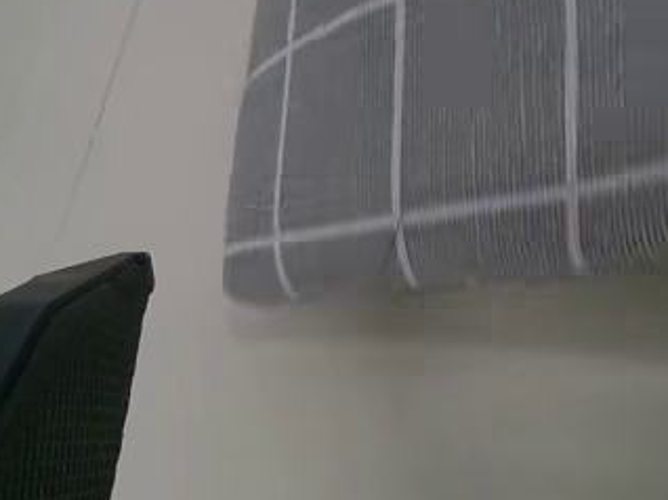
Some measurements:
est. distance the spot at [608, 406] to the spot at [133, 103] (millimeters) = 226
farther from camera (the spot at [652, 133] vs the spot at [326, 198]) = spot at [326, 198]
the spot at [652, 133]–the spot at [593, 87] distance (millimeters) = 12
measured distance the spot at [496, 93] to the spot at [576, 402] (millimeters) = 46
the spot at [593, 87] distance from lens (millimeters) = 105
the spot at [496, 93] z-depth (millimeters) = 120
